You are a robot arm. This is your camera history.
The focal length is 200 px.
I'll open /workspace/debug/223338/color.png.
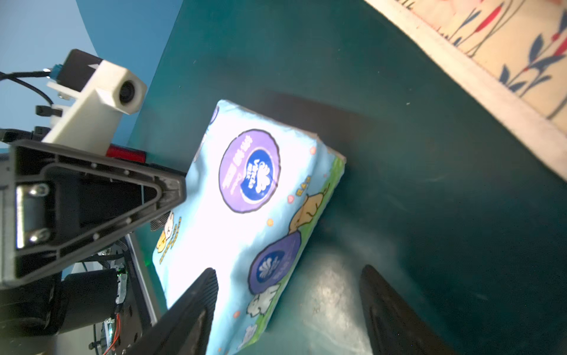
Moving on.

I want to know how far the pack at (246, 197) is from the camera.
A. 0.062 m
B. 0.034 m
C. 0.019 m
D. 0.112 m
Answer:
D
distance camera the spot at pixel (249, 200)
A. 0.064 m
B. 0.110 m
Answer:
B
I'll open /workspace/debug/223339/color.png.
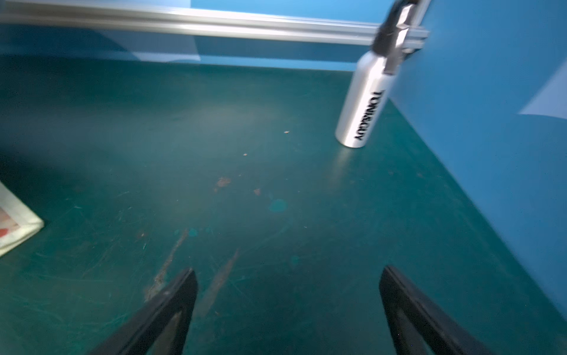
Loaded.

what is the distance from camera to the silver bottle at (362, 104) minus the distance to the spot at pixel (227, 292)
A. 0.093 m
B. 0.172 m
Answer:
A
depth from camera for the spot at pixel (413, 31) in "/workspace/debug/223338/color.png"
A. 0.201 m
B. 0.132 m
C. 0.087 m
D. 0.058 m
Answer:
B
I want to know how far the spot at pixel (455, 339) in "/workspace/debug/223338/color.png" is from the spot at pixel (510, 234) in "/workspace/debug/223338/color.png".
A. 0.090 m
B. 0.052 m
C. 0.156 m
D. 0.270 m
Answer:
B
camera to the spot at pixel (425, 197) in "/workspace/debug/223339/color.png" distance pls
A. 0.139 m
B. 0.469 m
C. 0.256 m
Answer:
C
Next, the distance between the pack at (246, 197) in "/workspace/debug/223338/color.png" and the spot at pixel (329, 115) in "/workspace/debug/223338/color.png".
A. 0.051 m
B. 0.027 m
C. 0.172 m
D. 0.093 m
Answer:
D
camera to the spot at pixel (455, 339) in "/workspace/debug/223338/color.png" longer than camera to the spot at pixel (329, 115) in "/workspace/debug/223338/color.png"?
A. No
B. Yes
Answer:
A
